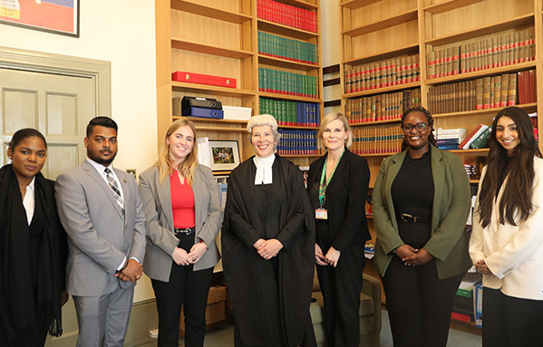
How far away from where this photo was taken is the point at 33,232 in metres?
2.04

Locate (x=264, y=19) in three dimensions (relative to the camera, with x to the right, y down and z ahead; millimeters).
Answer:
(-70, -1495, 4167)

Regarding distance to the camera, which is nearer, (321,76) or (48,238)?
(48,238)

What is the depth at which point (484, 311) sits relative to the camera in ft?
6.77

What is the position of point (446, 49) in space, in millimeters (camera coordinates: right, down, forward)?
(1474, -1046, 3619)

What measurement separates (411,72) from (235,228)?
2390 mm

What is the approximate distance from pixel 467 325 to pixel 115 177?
115 inches

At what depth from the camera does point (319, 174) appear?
8.79ft

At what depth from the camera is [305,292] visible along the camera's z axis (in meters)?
2.41

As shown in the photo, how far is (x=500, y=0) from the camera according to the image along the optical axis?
11.5ft

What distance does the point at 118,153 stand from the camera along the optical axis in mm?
3359

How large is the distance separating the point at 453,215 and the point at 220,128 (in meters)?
2.27

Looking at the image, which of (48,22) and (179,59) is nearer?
(48,22)

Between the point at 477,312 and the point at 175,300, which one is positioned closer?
the point at 175,300

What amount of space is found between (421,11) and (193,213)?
2.70 metres

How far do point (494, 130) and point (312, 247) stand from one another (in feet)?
3.68

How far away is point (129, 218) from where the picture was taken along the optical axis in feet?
7.34

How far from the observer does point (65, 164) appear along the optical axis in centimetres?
314

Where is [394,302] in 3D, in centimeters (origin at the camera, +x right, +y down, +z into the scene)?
(69, 72, 239)

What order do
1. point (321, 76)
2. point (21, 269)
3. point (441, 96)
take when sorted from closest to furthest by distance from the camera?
point (21, 269)
point (441, 96)
point (321, 76)

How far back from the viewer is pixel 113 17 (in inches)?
133

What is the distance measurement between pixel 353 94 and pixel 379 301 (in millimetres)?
2106

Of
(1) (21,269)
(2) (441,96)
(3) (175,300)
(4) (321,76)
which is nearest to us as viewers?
(1) (21,269)
